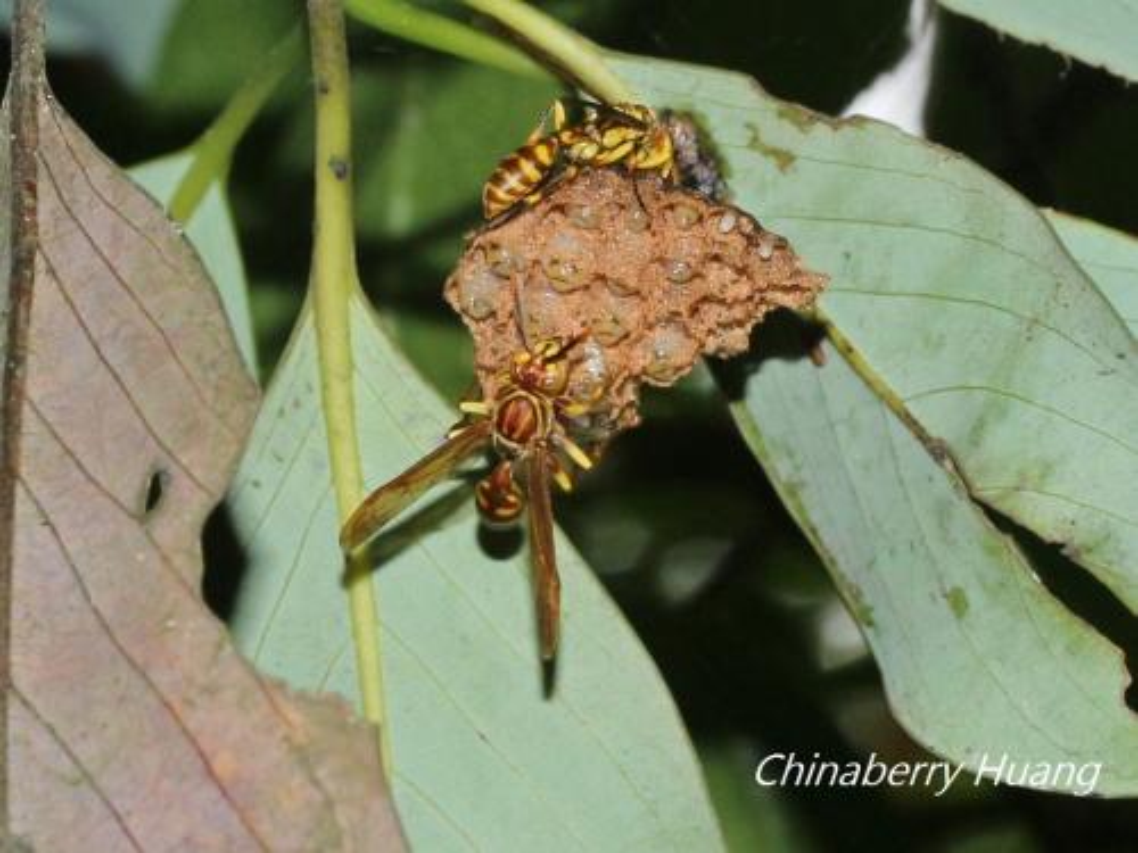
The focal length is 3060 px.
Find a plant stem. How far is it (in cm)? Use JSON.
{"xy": [233, 128], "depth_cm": 26.9}
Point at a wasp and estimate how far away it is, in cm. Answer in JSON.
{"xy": [515, 471], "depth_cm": 23.6}
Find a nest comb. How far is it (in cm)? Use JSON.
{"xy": [624, 287], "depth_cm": 23.4}
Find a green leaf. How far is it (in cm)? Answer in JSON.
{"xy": [210, 244], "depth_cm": 27.7}
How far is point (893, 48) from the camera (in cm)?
31.2
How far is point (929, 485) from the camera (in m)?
0.24
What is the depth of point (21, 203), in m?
0.22
